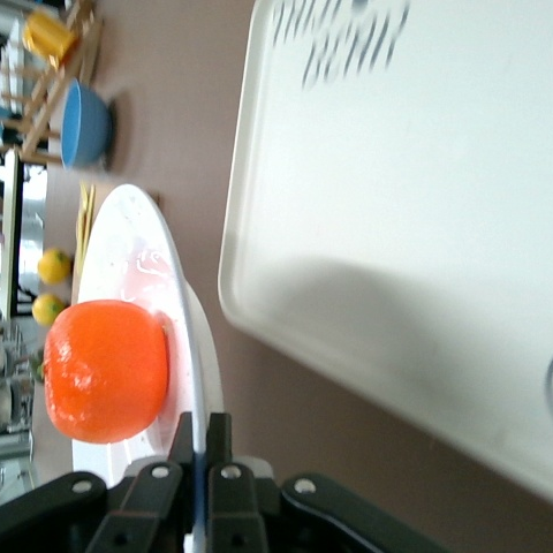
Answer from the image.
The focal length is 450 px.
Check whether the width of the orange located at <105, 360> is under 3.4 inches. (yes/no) yes
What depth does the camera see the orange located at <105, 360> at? 7.7 inches
